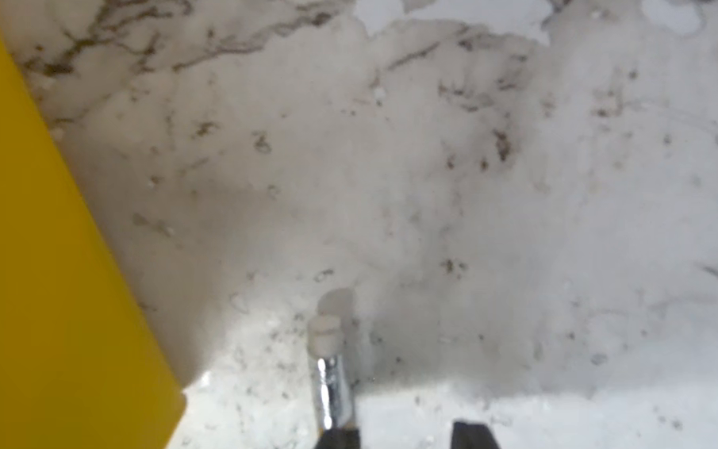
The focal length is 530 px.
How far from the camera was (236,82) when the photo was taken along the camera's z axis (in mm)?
94

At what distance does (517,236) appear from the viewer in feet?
0.323

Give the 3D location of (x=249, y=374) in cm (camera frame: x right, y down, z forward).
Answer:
(-2.2, 2.8, 11.4)

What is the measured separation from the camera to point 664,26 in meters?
0.083

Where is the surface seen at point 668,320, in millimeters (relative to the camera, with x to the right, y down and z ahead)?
(59, 17, 101)

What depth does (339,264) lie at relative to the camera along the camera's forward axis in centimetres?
10.4

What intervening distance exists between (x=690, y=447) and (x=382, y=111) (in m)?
0.089

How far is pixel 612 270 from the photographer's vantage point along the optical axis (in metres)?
0.099

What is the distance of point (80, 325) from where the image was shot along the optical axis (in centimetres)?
9.2

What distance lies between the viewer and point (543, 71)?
0.288 ft

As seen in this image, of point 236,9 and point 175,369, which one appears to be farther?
point 175,369

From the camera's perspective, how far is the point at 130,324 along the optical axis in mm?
105

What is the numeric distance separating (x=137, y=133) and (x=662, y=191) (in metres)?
0.096

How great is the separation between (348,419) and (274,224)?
42mm

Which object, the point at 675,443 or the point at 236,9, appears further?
the point at 675,443

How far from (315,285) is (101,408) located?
39 millimetres

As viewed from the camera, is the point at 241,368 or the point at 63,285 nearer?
the point at 63,285

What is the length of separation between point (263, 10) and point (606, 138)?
63 mm

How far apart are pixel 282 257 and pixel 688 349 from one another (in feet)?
0.262

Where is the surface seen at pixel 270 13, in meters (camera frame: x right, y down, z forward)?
(-0.015, -0.034, 0.089)

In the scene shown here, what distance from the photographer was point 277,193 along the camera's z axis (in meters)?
0.100
